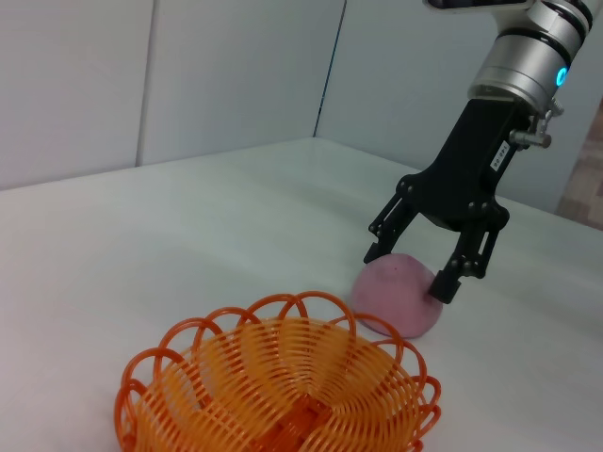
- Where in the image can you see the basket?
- <274, 386>
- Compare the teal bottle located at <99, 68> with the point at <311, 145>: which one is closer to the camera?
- not visible
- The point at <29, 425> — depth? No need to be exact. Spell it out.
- twenty-six centimetres
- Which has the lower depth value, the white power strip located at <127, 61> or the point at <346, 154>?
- not in frame
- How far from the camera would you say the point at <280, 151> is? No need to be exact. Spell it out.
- seventy-eight centimetres
